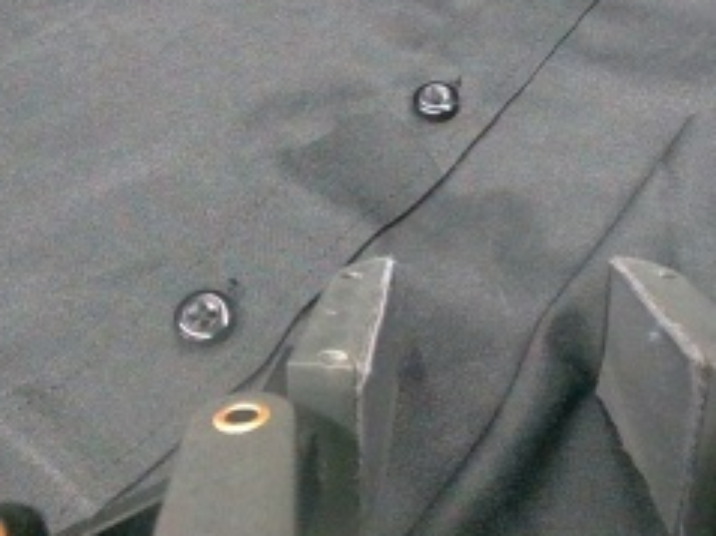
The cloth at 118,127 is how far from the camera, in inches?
Its depth is about 6.0 inches.
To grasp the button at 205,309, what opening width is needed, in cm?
I'd put it at 1.0 centimetres.
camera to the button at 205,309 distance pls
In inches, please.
The camera is 4.6 inches from the button at 205,309.
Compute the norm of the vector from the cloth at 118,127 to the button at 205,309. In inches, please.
Approximately 2.5 inches.
